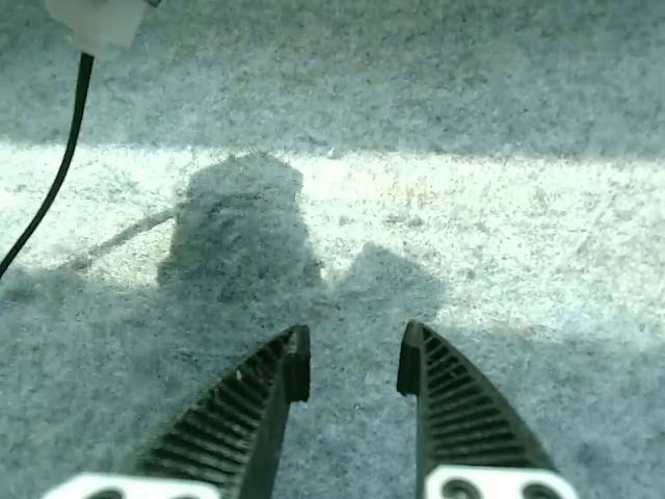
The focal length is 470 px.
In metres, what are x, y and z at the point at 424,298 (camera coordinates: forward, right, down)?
(0.177, 0.030, 0.018)

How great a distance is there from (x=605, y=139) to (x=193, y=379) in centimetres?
19.1

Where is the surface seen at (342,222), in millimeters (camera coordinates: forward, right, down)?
(196, -1, -12)

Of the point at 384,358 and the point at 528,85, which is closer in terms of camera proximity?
the point at 384,358

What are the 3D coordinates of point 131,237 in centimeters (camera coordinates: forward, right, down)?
(20.9, -9.5, -0.6)

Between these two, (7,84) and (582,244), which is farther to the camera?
(7,84)

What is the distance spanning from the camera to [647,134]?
193 mm

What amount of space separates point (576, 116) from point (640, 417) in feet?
0.400

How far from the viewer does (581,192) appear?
0.612 feet

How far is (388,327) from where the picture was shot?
175 mm

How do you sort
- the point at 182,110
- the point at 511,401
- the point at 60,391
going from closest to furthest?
1. the point at 511,401
2. the point at 60,391
3. the point at 182,110

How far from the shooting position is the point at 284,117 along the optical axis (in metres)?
0.225

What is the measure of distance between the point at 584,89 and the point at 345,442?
0.178 metres

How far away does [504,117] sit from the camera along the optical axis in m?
0.206

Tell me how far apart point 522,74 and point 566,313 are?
114mm

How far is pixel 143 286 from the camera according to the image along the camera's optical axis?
19.8cm

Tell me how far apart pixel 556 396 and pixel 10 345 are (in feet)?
0.701

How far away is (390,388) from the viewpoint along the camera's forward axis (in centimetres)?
16.6

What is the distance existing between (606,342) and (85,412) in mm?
192

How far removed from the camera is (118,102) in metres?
0.246

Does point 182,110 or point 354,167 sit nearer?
point 354,167

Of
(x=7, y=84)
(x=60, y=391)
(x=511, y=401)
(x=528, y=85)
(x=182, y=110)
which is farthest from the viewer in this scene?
(x=7, y=84)

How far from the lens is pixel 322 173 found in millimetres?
208
